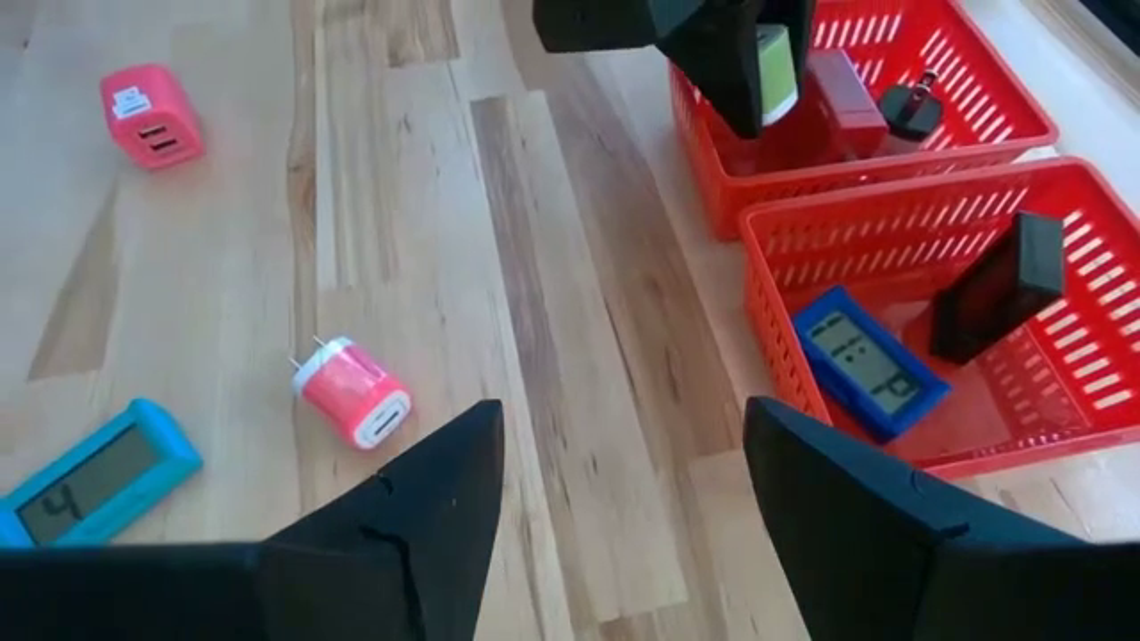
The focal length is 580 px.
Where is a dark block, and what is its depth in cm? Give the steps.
Pixel: (998, 283)
Endpoints: (940, 356), (1062, 229)
Size in the image = √((1062 - 940)² + (356 - 229)²) = 176 px
True size ≈ 6.8 cm
Depth = focal length × true size / size in the image = 580 × 6.8 / 176 = 22.4 cm
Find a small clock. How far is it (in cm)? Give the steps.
Pixel: (866, 364)
Endpoints: (803, 309), (919, 420)
Size in the image = √((919 - 803)² + (420 - 309)²) = 161 px
True size ≈ 6.2 cm
Depth = focal length × true size / size in the image = 580 × 6.2 / 161 = 22.3 cm
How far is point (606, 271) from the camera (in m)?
0.28
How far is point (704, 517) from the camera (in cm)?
22.4
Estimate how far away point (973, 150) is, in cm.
23.9
